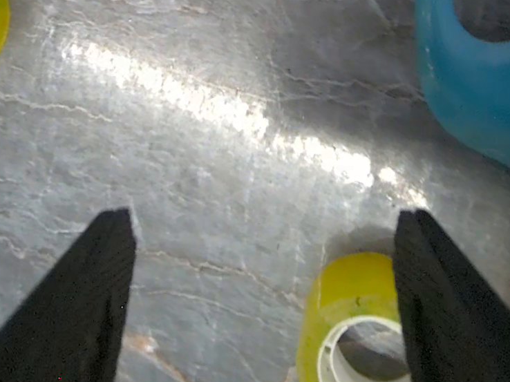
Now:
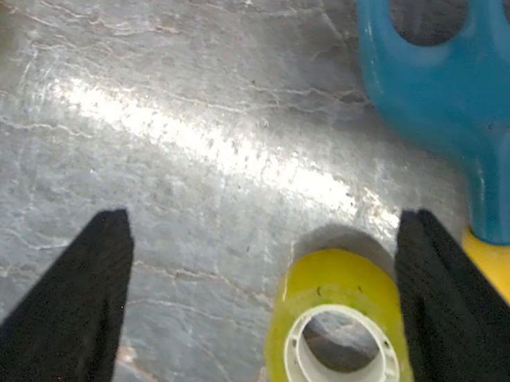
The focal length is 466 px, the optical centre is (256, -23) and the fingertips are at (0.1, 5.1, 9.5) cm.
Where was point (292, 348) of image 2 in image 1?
[326, 355]
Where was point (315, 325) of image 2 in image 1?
[351, 332]
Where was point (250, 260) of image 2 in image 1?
[280, 258]
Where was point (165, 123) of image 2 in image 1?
[190, 110]
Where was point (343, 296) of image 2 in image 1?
[383, 308]
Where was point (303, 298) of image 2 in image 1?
[340, 306]
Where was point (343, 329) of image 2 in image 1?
[379, 336]
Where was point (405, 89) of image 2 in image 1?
[465, 88]
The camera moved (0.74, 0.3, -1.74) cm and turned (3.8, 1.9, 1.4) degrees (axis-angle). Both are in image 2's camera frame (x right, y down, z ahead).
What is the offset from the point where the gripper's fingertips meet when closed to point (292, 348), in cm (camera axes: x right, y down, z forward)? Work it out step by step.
Match in image 1: (326, 355)
Lens distortion: small
Corrected for the turn = (326, 355) rotated by (-3.8, -1.9, -1.4) degrees = (324, 405)
Parallax in y = 405 - 348 = 57 px
Pixels from centre = 405 - (-23) = 428 px
Depth = (focal length * move down - pixels from centre * move ahead) / parallax = (466 * 0.3 - 428 * (-1.74)) / 57 = (139.8 - (-744.72)) / 57 = 884.52 / 57 = 15.5 cm
Right of the camera: about 1.2 cm
Down from the camera: about 11.5 cm
From the fingertips = (right, down, depth) - fingertips = (1.2, 11.5, 15.5) - (0.1, 5.1, 9.5) = (1.1, 6.4, 6.0) cm
Between the fingers? no
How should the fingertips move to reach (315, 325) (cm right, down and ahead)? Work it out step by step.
Match in image 1: (351, 332)
Lens distortion: small
Corrected for the turn = (351, 332) rotated by (-3.8, -1.9, -1.4) degrees = (349, 378)
Parallax in y = 378 - 325 = 53 px
Pixels from centre = 378 - (-23) = 401 px
Depth = (focal length * move down - pixels from centre * move ahead) / parallax = (466 * 0.3 - 401 * (-1.74)) / 53 = (139.8 - (-697.74)) / 53 = 837.54 / 53 = 15.8 cm
Right of the camera: about 2.0 cm
Down from the camera: about 11.0 cm
From the fingertips = (right, down, depth) - fingertips = (2.0, 11.0, 15.8) - (0.1, 5.1, 9.5) = (1.9, 5.9, 6.3) cm
Between the fingers? no
